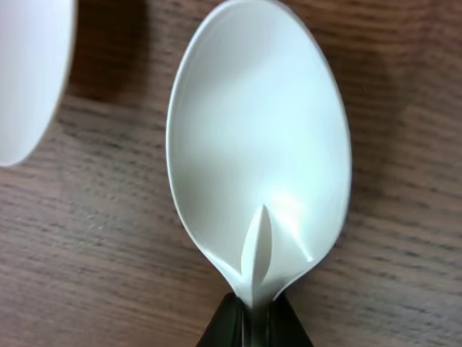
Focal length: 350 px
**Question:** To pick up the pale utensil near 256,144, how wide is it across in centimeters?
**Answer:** 4.0

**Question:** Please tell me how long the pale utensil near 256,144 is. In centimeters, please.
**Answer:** 5.9

